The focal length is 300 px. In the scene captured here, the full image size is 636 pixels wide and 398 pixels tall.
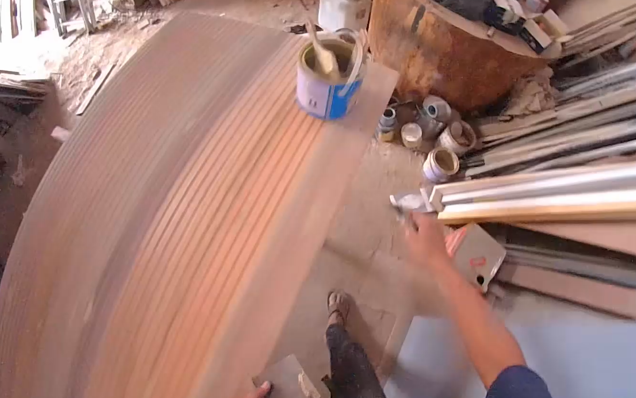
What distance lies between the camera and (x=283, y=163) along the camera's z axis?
678 mm

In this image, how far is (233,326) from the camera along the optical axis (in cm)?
54.3

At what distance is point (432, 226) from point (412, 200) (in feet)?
3.14

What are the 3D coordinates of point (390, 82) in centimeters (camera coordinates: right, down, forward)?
(20.7, -33.9, 78.7)

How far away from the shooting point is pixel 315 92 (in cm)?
64.8

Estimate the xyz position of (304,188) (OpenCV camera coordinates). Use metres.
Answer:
(-0.031, -0.023, 0.665)

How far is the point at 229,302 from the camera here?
560mm

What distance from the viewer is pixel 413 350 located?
1.06 meters

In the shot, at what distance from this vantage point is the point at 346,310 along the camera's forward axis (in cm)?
118.2

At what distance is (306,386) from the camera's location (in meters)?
0.40

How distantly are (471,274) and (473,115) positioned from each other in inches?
31.59

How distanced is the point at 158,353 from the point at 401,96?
150.5 centimetres

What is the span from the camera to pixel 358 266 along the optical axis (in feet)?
4.51

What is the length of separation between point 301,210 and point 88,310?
0.57 meters

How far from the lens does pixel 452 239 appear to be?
1.22m

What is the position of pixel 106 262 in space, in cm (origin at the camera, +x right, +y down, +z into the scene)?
(-50.1, 13.9, 55.6)

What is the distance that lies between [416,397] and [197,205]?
0.96m

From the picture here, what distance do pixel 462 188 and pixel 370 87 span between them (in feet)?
2.90
